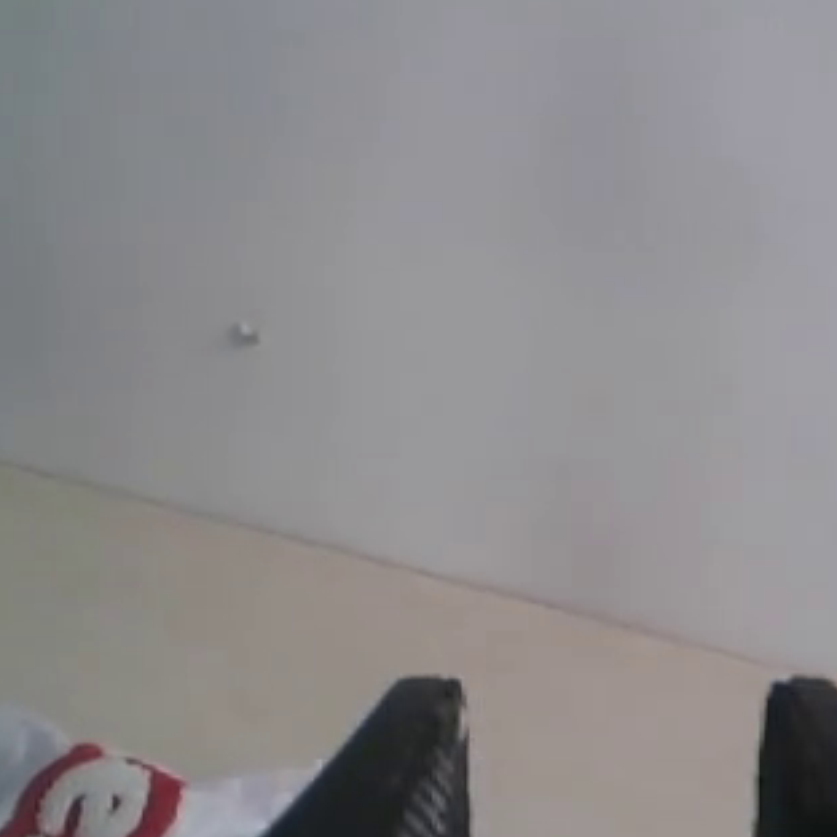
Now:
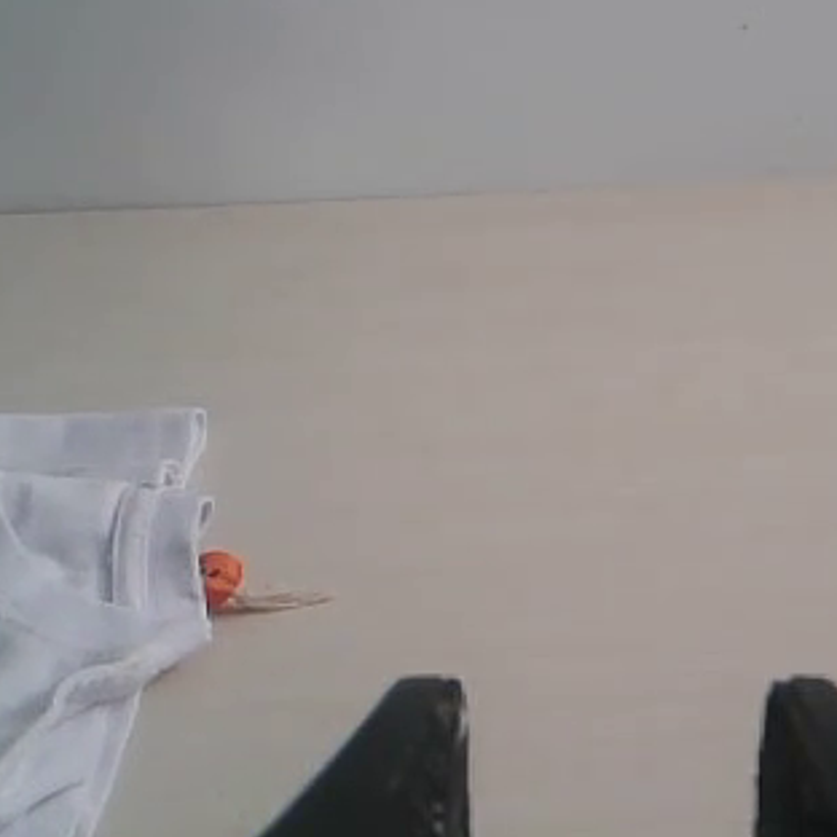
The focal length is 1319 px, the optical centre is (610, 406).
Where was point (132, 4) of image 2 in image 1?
[670, 480]
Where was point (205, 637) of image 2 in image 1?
out of view
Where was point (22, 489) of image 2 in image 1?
out of view
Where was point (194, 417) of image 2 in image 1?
out of view
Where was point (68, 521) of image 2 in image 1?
out of view
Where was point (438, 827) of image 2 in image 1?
on the gripper
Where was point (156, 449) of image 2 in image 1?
out of view
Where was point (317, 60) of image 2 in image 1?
[811, 564]
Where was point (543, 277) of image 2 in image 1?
out of view
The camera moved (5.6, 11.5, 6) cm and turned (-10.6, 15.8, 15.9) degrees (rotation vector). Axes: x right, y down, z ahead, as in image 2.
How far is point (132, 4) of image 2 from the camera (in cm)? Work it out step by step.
Same point in image 1: (670, 480)
Lens distortion: small
With the camera's turn undone = (670, 480) rotated by (10.6, -15.8, -15.9) degrees = (288, 267)
Parallax in y = 267 - 4 = 263 px
Pixels from centre = 267 - 406 = -139 px
Depth = (focal length × move down - pixels from centre × move ahead) / parallax = (1319 × 11.5 - (-139) × 6) / 263 = (15168.5 - (-834)) / 263 = 16002.5 / 263 = 60.8 cm
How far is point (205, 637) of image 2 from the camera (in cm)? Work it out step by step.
Same point in image 1: out of view, so can't triangulate
Depth ≈ 38.8 cm
